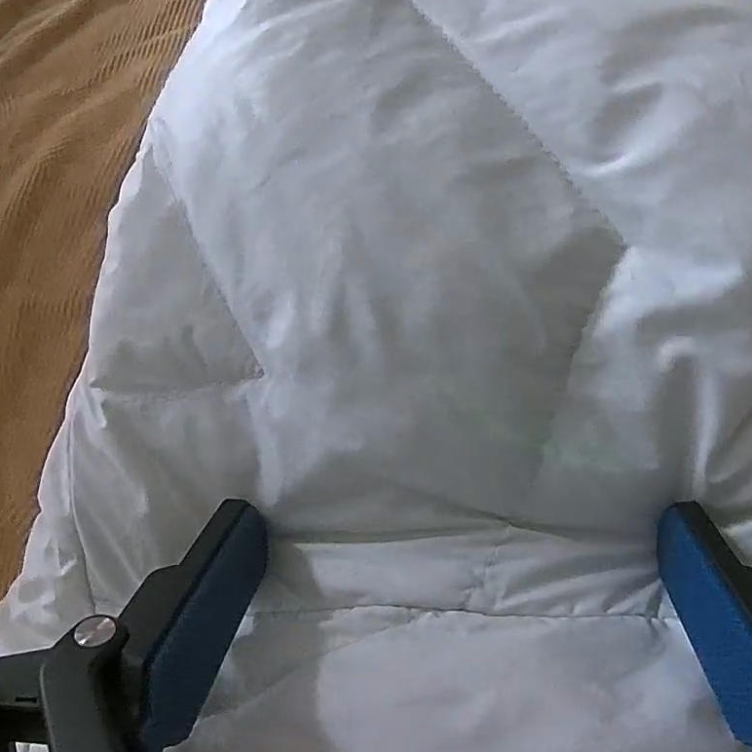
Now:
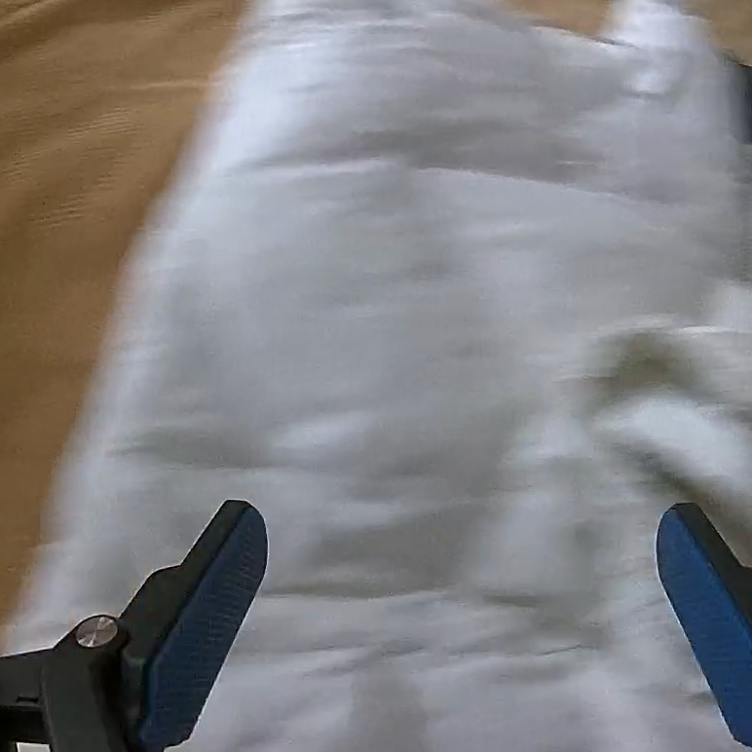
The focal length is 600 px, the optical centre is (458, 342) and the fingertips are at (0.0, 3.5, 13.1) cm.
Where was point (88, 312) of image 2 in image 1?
[92, 256]
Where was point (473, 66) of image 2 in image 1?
out of view
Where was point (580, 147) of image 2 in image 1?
out of view
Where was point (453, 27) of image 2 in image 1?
out of view
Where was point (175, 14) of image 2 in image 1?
out of view
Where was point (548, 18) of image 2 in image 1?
out of view
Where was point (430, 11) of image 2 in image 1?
out of view
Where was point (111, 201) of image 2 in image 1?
[119, 144]
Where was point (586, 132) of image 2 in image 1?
out of view
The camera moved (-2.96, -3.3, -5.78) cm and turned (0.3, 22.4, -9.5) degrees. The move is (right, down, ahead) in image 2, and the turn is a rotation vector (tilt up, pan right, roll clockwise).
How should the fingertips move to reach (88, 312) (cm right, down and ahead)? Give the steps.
Match in image 1: (92, 256)
Lens distortion: significant, but it mostly cancels in the depth
Without the rotation = (92, 256) rotated by (-0.3, -22.4, 9.5) degrees = (-326, 113)
Disparity in x = -326 − 88 = -414 px
Pixels from centre = -326 − 458 = -784 px
Depth = (focal length × move right − pixels from centre × move ahead) ÷ disparity = (600 × (-2.96) − (-784) × (-5.78)) ÷ (-414) = (-1776 − 4531.52) ÷ (-414) = -6307.52 ÷ (-414) = 15.2 cm
Right of the camera ≈ -10.9 cm
Down from the camera ≈ -0.9 cm
Offset = (right, down, depth) − fingertips = (-10.9, -0.9, 15.2) − (0.0, 3.5, 13.1) = (-10.9, -4.4, 2.1) cm
Would the fingertips close on that exact spot? no
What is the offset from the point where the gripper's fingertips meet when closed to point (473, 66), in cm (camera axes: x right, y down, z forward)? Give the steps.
Match in image 1: out of view, so can't triangulate
Estimated depth ≈ 22.7 cm
Right of the camera ≈ 0.6 cm
Down from the camera ≈ -11.3 cm
Offset = (right, down, depth) − fingertips = (0.6, -11.3, 22.7) − (0.0, 3.5, 13.1) = (0.6, -14.8, 9.6) cm
Would the fingertips close on that exact spot? no
